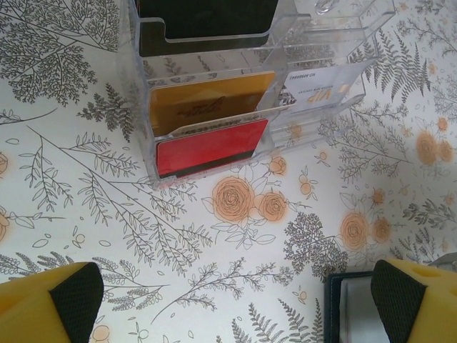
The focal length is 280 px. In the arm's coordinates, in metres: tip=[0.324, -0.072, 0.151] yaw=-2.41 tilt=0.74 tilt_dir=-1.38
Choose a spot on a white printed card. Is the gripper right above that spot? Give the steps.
White printed card: pixel (314, 89)
Spot straight below the gripper: (160, 243)
Offset right in the image ~ 0.110 m
Offset up in the image ~ 0.121 m
Image right, in the arm's axes = (cos(yaw), sin(yaw)) = (cos(-2.41), sin(-2.41)) = (-0.744, -0.668)
Image up, in the arm's axes = (-sin(yaw), cos(yaw)) = (0.668, -0.744)
Move = offset right * image right + offset up * image up = 0.110 * (-0.744, -0.668) + 0.121 * (0.668, -0.744) = (-0.001, -0.164) m
New position = tip + move = (0.324, -0.072) + (-0.001, -0.164) = (0.323, -0.236) m
Length of the move = sqrt((-0.001)**2 + (-0.164)**2) = 0.164 m
Lined up (within 0.02 m)? 0.164 >= 0.02, so no
